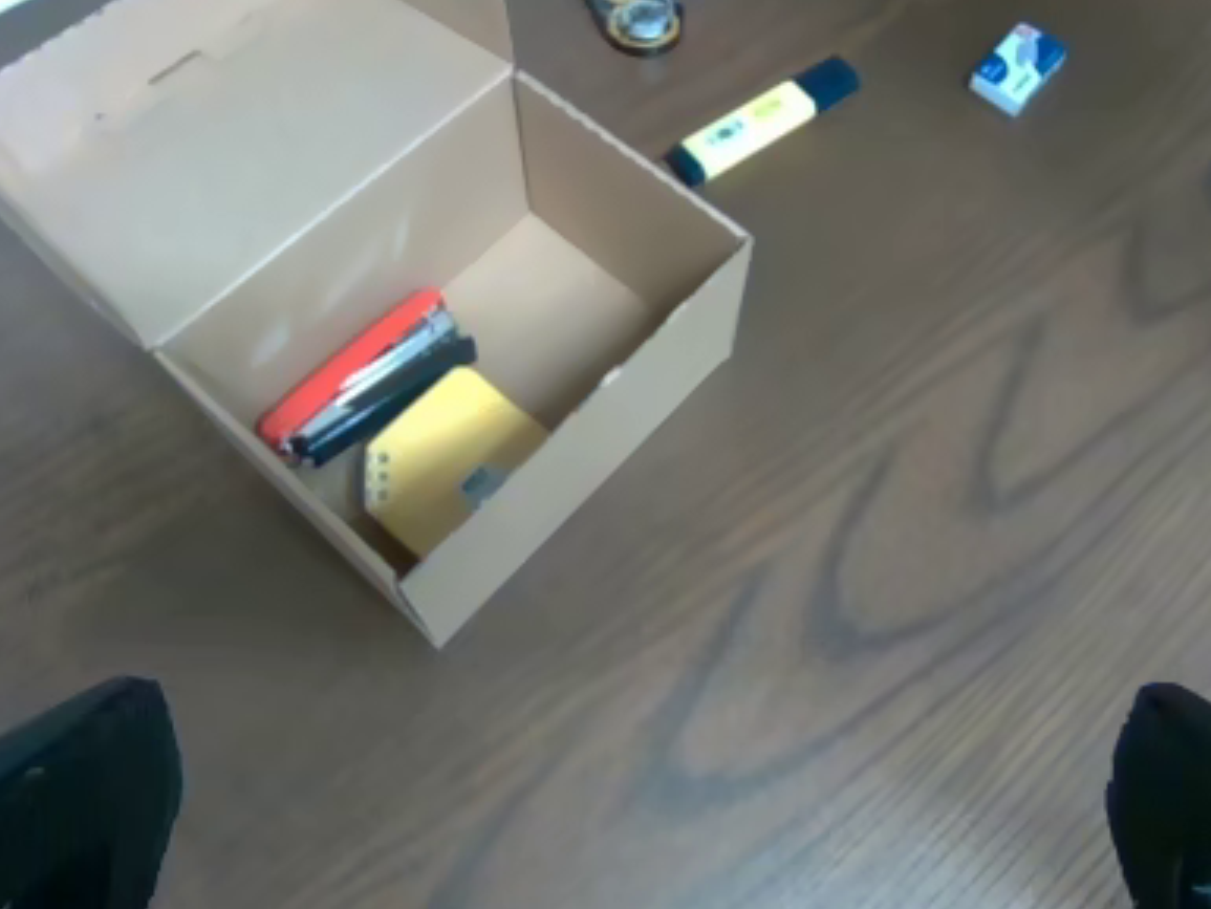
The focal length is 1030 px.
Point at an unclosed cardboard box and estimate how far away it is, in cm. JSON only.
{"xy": [275, 152], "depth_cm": 43.2}
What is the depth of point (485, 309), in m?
0.502
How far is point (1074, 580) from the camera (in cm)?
44.5
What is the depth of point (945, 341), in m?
0.499
